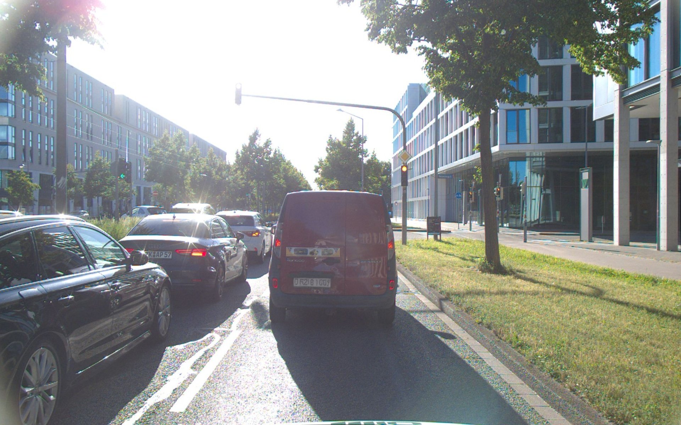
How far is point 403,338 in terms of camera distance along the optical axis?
278 inches

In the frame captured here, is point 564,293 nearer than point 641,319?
No

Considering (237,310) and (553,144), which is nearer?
(237,310)

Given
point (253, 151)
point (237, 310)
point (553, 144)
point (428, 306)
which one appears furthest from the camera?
point (253, 151)

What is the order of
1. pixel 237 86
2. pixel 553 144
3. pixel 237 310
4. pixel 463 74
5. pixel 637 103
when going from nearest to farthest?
pixel 237 310 < pixel 463 74 < pixel 237 86 < pixel 637 103 < pixel 553 144

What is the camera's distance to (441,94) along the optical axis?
46.9ft

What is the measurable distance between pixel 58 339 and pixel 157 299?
2183mm

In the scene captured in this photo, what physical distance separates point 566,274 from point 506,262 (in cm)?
309

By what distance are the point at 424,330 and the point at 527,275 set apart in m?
5.93

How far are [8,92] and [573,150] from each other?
1721 inches

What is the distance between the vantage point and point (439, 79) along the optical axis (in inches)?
596

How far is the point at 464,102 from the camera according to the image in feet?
46.4

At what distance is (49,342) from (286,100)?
20.4 m

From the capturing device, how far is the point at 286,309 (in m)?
7.71

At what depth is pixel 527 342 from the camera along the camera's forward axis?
6.21 metres

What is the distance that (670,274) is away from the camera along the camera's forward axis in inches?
613

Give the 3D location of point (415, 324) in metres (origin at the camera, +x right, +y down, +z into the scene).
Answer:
(0.97, 1.53, 7.99)

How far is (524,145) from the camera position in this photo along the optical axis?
161ft

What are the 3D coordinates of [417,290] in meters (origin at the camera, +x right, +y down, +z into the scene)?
(1.44, 1.58, 11.58)

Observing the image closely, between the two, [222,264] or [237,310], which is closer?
[237,310]

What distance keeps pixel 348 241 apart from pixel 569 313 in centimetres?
326

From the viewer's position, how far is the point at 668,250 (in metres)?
24.0

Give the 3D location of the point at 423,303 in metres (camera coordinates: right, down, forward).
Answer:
(1.33, 1.56, 9.90)
